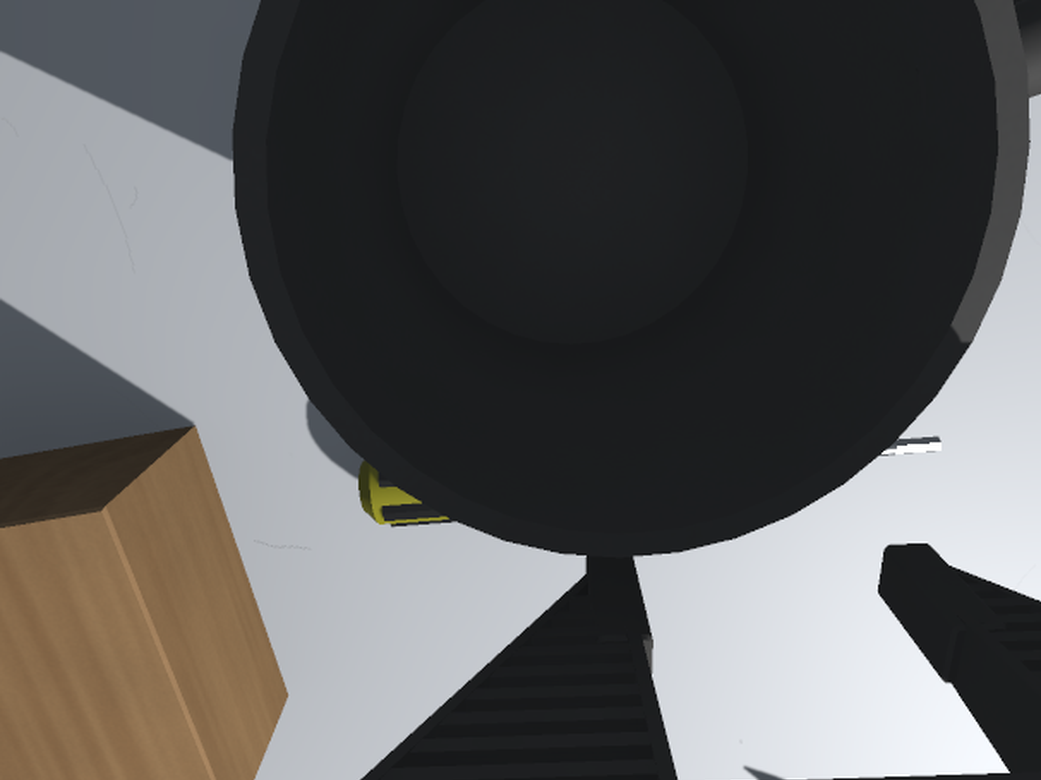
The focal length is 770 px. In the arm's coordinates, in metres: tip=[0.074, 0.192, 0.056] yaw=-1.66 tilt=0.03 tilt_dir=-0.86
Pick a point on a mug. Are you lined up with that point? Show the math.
Mug: at (635, 240)
Going straight down, the gripper lands at: (673, 424)
Gap right in the image ≈ -0.010 m
Gap up in the image ≈ 0.041 m
Image right, in the arm's axes = (cos(yaw), sin(yaw)) = (cos(-1.66), sin(-1.66)) = (-0.089, -0.996)
Image up, in the arm's axes = (-sin(yaw), cos(yaw)) = (0.996, -0.089)
Move = gap right × image right + gap up × image up = -0.010 × (-0.089, -0.996) + 0.041 × (0.996, -0.089) = (0.042, 0.006) m
New position = tip + move = (0.074, 0.192) + (0.042, 0.006) = (0.116, 0.198) m
Distance to move = √(0.042² + 0.006²) = 0.042 m
Lined up (within 0.02 m)? 0.042 ≥ 0.02, so no
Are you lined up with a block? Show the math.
Block: at (127, 638)
Going straight down, the gripper lands at: (673, 424)
Gap right in the image ≈ -0.107 m
Gap up in the image ≈ -0.023 m
Image right, in the arm's axes = (cos(yaw), sin(yaw)) = (cos(-1.66), sin(-1.66)) = (-0.089, -0.996)
Image up, in the arm's axes = (-sin(yaw), cos(yaw)) = (0.996, -0.089)
Move = gap right × image right + gap up × image up = -0.107 × (-0.089, -0.996) + (-0.023) × (0.996, -0.089) = (-0.013, 0.109) m
New position = tip + move = (0.074, 0.192) + (-0.013, 0.109) = (0.061, 0.301) m
Distance to move = √((-0.013)² + 0.109²) = 0.110 m
Lined up (within 0.02 m)? 0.110 ≥ 0.02, so no
